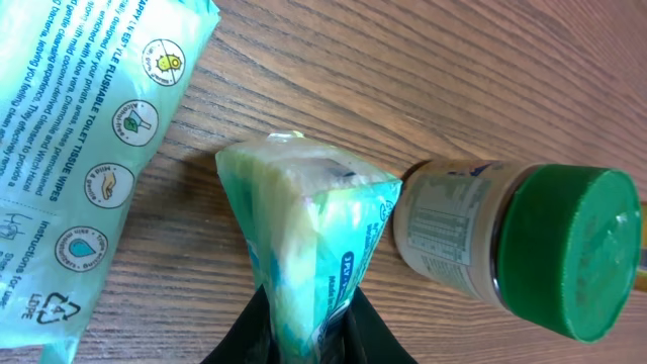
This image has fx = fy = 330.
With x growing to the right, is centre_x minus the teal packet at pixel x=99, y=55's x greater than zero?
yes
If the camera had to face away from the labelled container at pixel x=518, y=232, which way would it rotate, left or right?
left
